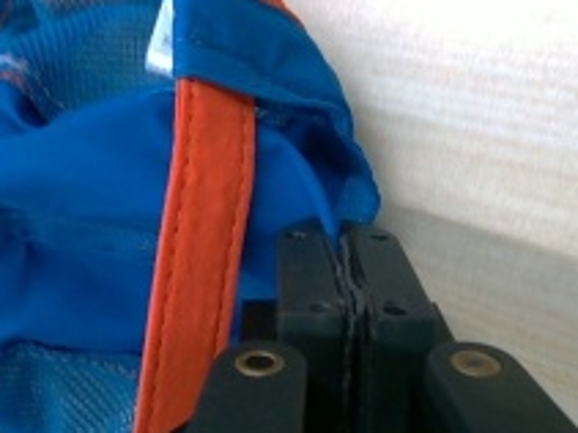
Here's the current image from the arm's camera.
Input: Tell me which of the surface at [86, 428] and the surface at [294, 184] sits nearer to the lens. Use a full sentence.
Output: Between the surface at [86, 428] and the surface at [294, 184], the one that comes first in depth is the surface at [294, 184].
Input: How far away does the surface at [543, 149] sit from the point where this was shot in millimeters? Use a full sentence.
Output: Measured from the camera, the surface at [543, 149] is 116 millimeters away.
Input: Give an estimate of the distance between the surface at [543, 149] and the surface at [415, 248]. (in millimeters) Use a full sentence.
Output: The straight-line distance between the surface at [543, 149] and the surface at [415, 248] is 31 millimeters.
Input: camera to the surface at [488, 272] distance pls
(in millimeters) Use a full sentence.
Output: From the viewpoint of this photo, the surface at [488, 272] is 116 millimeters away.
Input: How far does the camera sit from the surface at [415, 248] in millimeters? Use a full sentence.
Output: Relative to the camera, the surface at [415, 248] sits at a depth of 124 millimeters.
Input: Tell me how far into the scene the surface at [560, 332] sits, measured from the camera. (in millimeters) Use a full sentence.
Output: Along the camera's viewing axis, the surface at [560, 332] is 109 millimeters out.
